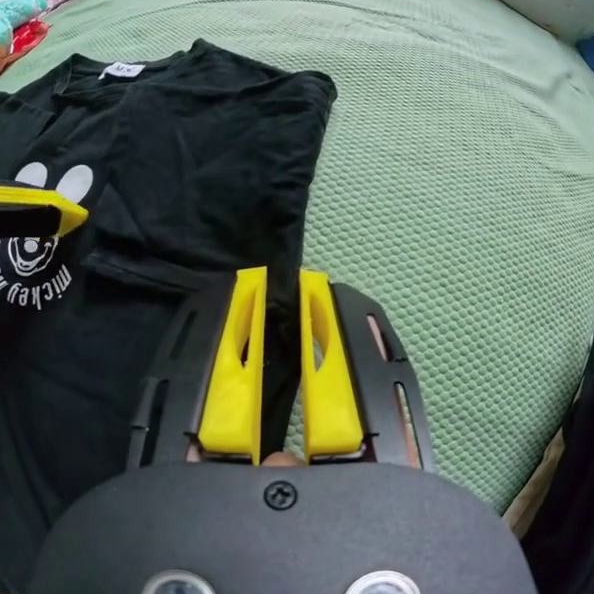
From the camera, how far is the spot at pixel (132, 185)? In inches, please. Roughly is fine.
The depth is 8 inches.
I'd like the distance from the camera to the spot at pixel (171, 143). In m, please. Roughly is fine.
It's roughly 0.21 meters from the lens.
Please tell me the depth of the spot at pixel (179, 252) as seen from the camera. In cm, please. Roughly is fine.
I'd estimate 19 centimeters.
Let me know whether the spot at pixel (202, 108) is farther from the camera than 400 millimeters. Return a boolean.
false
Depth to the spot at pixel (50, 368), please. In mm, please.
The camera is 167 millimeters from the spot at pixel (50, 368).
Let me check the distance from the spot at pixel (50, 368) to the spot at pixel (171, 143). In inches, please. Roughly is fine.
9 inches
